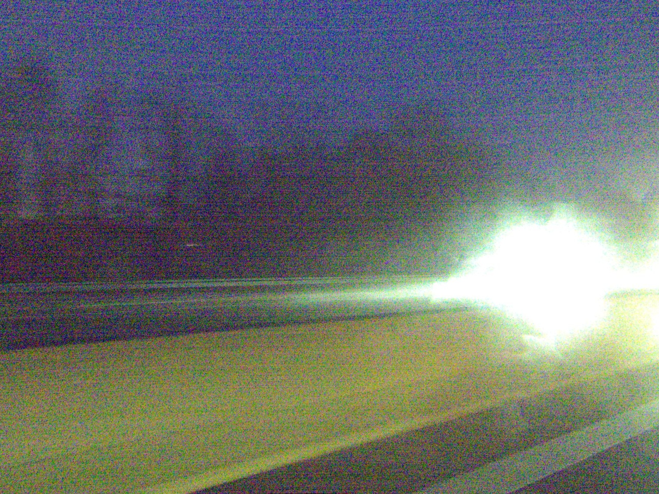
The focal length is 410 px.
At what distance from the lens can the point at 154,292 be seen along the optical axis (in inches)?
1063

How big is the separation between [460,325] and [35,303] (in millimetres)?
26862

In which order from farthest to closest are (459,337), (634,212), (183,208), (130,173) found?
(634,212)
(183,208)
(130,173)
(459,337)

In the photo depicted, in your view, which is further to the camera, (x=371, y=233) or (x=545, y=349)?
(x=371, y=233)

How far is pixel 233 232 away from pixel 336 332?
32995mm

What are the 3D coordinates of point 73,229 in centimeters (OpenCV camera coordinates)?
(-1930, -128, 2962)

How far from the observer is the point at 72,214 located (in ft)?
104

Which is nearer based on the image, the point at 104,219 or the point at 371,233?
the point at 104,219

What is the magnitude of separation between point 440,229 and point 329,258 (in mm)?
21993

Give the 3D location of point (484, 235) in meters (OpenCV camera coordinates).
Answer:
(23.60, -1.73, 63.17)

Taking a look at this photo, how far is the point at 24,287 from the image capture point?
910 inches

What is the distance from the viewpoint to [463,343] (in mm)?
4219

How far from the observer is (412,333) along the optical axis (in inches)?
152

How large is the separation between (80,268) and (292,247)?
1856 centimetres

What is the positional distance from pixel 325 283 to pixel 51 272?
20279 mm

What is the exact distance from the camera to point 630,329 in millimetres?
6254

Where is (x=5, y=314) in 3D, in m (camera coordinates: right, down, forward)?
(-11.53, 2.31, 13.84)

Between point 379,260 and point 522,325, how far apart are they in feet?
134

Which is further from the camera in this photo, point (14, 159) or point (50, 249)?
point (14, 159)

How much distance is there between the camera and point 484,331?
4.43 metres

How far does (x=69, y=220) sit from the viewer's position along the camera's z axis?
1253 inches

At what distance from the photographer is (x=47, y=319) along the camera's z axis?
12.4m

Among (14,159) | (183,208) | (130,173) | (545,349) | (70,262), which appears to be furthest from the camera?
(183,208)
